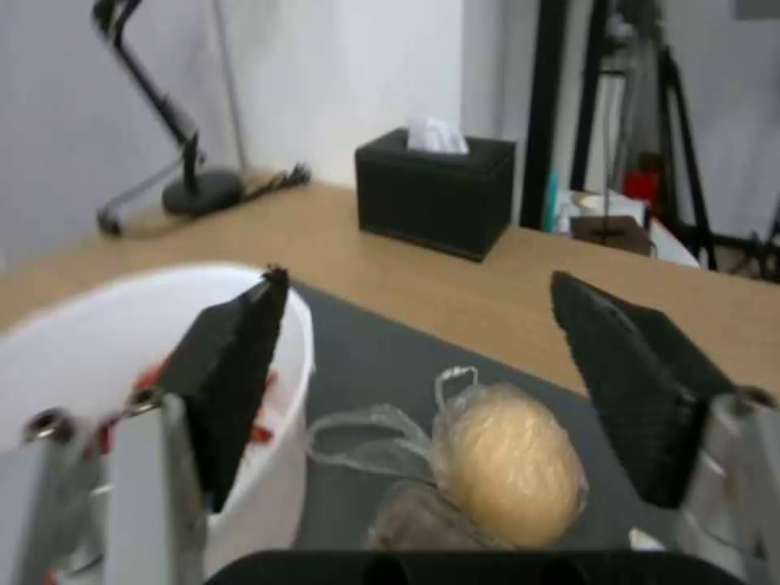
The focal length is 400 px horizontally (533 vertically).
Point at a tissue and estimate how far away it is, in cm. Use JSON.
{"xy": [431, 135], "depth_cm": 54.5}
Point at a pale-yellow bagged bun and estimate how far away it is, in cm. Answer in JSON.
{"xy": [504, 460], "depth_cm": 23.5}
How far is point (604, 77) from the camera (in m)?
1.403
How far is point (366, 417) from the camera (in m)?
0.316
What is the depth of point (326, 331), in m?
0.415
